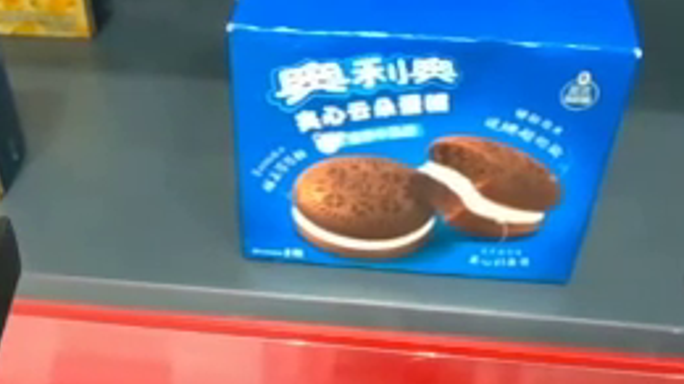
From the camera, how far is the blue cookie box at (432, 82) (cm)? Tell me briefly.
The blue cookie box at (432, 82) sits about 23.0 cm away.
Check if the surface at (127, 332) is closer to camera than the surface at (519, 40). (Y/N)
N.
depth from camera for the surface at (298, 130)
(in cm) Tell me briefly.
That's 24.1 cm.
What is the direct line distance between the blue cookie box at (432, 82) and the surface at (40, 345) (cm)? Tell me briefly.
approx 14.7 cm
